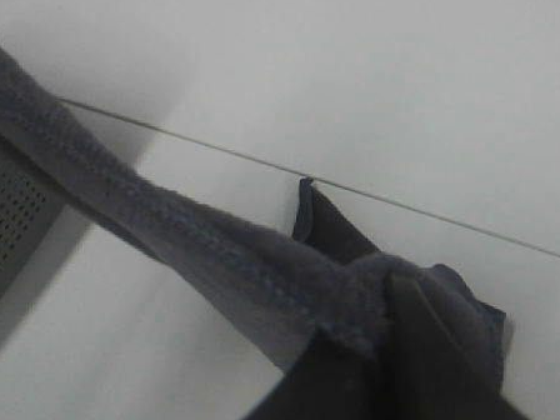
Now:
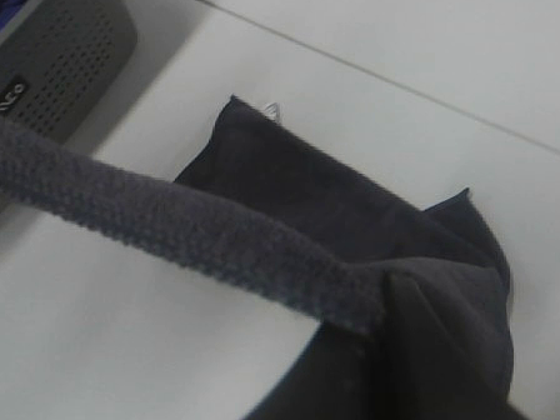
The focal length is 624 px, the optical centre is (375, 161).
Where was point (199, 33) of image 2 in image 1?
[148, 160]
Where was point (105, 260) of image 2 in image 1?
out of view
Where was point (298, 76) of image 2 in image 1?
[254, 196]
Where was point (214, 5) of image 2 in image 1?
[163, 130]
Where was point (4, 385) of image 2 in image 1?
out of view
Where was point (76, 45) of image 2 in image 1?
[7, 195]
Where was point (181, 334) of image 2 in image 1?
out of view
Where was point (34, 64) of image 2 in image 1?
out of view
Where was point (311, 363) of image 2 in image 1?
on the gripper
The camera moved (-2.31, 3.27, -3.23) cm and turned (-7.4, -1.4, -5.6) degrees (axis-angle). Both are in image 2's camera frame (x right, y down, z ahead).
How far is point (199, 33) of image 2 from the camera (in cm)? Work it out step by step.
Same point in image 1: (148, 160)
Lens distortion: small
Without the rotation = (148, 160) rotated by (7.4, 1.4, 5.6) degrees = (168, 58)
Disparity in x = 168 - 199 = -31 px
Pixels from centre = 168 - 375 = -207 px
Depth = (focal length * move right - pixels from centre * move ahead) / disparity = (624 * (-2.31) - (-207) * (-3.23)) / (-31) = (-1441.44 - 668.61) / (-31) = -2110.05 / (-31) = 68.1 cm
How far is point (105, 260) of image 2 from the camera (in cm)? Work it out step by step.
Same point in image 1: out of view, so can't triangulate
Estimated depth ~ 57.0 cm
